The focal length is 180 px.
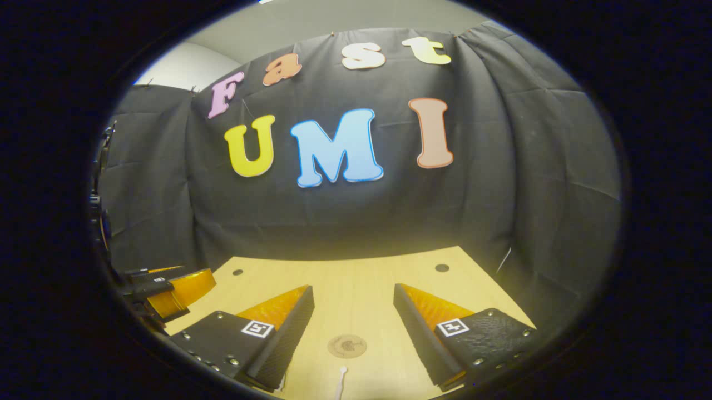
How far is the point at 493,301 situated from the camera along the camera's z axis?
0.335 meters

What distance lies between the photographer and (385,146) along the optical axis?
57.6 cm

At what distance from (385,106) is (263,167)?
1.883ft

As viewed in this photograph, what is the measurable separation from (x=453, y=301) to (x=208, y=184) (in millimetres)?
1265

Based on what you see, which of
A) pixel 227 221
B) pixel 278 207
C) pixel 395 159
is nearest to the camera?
pixel 395 159

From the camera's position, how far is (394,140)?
0.564 metres

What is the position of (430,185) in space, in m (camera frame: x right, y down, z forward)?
(0.290, -0.133, 0.611)

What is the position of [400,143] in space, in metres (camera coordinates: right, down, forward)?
(0.171, -0.286, 0.563)

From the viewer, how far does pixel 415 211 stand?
0.661 m

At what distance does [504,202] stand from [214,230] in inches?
57.14

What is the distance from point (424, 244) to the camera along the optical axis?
0.717 m

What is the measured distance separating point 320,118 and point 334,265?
682mm

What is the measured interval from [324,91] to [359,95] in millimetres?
145

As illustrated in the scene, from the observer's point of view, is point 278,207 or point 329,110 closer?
point 329,110

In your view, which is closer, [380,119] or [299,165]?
[380,119]

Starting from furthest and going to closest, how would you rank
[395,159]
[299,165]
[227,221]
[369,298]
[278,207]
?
1. [227,221]
2. [278,207]
3. [299,165]
4. [395,159]
5. [369,298]

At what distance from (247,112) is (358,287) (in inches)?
39.35

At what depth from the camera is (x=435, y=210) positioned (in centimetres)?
65.1

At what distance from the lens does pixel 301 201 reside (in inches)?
28.74

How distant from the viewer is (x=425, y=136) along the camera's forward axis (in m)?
0.538

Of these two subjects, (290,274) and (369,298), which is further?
(290,274)

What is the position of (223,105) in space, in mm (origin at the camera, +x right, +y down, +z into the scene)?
(-717, -716, 643)

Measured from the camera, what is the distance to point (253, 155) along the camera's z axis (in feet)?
2.360
